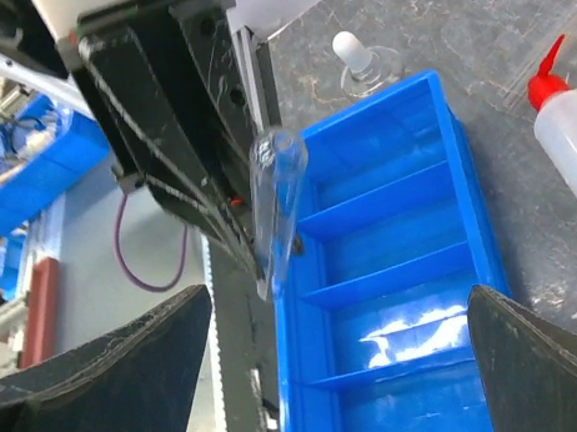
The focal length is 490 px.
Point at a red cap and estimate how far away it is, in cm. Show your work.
Position in the image: (542, 85)
Opposite edges: (540, 65), (568, 85)
Size in pixels = sqrt((568 - 540)^2 + (85 - 65)^2) = 34 px
True size: about 3.0 cm
Distance from the camera = focal length * true size / size in pixels = 490 * 3.0 / 34 = 43.2 cm
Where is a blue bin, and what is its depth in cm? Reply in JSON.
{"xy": [385, 415], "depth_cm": 44.5}
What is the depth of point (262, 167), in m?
0.155
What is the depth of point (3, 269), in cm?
225.2
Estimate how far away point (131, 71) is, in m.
0.199
